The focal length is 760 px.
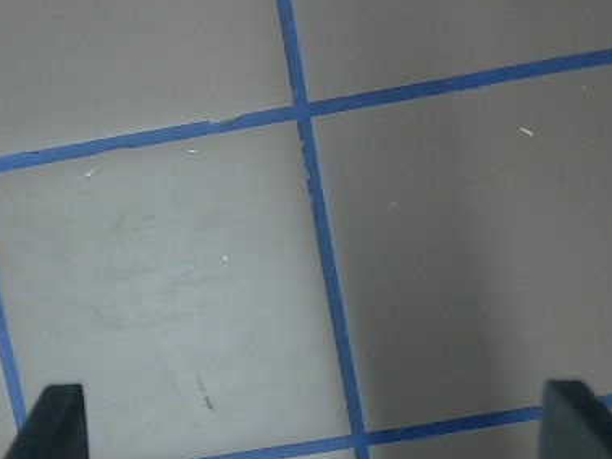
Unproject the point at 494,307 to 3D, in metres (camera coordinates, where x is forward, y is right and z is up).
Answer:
(0.534, 0.130, -0.054)

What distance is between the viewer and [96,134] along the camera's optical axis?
0.51 m

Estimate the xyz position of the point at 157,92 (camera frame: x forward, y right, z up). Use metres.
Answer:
(0.508, -0.101, 0.093)

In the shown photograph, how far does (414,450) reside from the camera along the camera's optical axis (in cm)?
54.7

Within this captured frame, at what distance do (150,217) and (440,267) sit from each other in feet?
0.67

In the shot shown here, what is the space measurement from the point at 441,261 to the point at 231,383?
0.17 metres

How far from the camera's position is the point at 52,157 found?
0.51m

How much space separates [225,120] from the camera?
20.15 inches

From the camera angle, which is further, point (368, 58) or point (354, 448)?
point (354, 448)

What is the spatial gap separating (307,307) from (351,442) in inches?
4.04

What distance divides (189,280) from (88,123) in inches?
5.09

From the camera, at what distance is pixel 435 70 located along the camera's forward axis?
0.51 m

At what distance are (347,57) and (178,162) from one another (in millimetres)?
135

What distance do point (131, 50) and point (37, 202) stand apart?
124 mm

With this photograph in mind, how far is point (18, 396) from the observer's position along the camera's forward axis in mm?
536

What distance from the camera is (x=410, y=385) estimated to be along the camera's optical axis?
1.774 feet

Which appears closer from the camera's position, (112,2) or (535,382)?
(112,2)

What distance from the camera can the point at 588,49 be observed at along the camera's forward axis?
510 mm

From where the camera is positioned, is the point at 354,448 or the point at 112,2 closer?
the point at 112,2

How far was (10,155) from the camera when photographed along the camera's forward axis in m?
0.51

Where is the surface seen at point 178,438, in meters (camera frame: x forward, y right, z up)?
(0.543, -0.092, -0.151)
